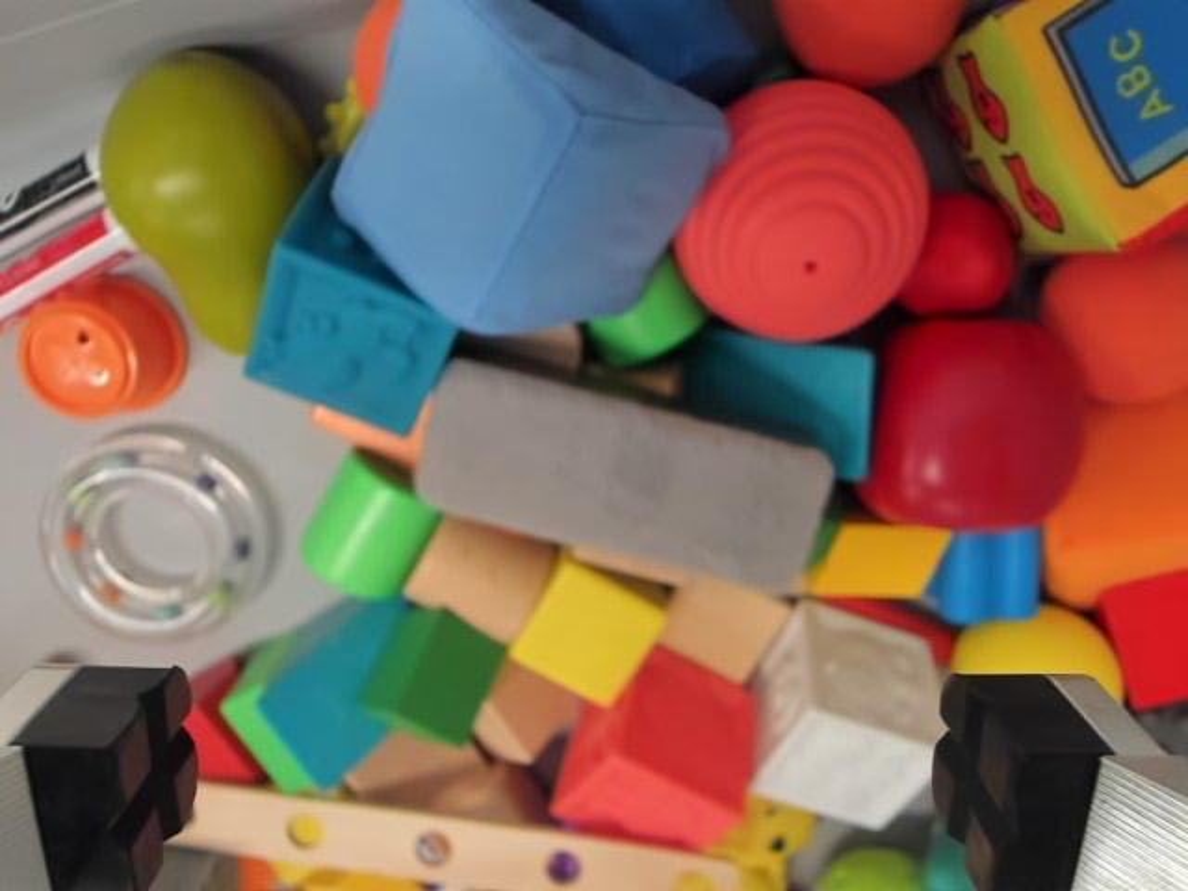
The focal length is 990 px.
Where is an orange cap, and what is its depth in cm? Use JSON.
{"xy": [104, 344], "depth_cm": 33.0}
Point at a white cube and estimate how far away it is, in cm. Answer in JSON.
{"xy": [847, 691], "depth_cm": 34.8}
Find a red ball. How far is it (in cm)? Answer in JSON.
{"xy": [962, 273], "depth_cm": 31.4}
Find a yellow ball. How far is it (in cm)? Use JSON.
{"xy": [1058, 641], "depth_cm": 35.6}
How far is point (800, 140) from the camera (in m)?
0.279
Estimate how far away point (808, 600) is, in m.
0.381
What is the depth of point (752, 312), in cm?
30.0
